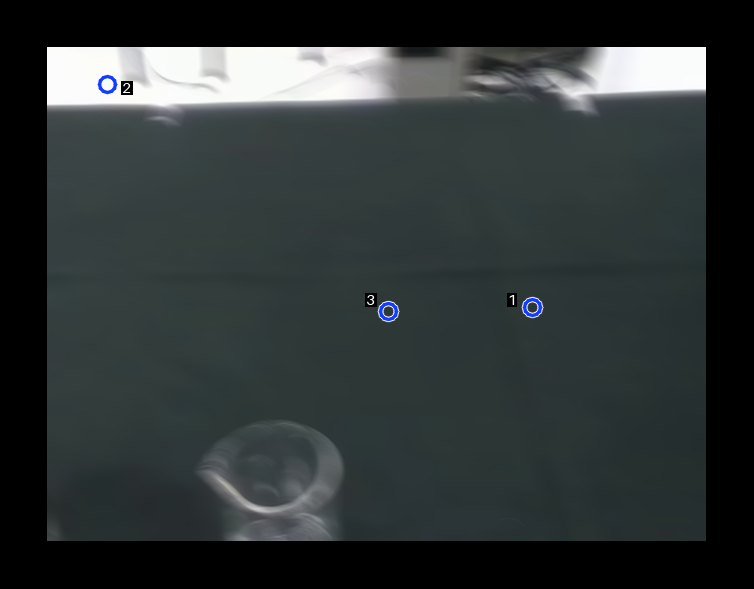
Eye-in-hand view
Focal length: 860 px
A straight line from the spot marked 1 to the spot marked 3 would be 12.6 cm long.
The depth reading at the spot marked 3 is 75.9 cm.
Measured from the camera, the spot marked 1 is 76.6 cm away.
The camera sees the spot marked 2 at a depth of 267.6 cm.
